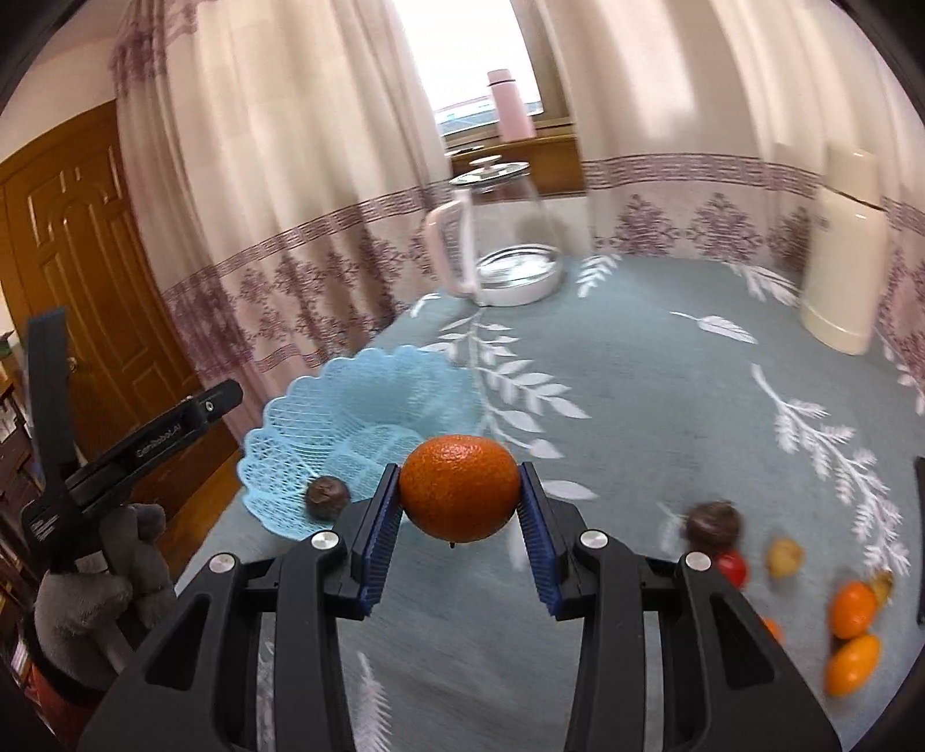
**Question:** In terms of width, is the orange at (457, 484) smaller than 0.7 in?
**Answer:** no

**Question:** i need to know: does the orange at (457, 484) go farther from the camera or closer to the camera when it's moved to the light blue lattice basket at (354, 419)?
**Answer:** farther

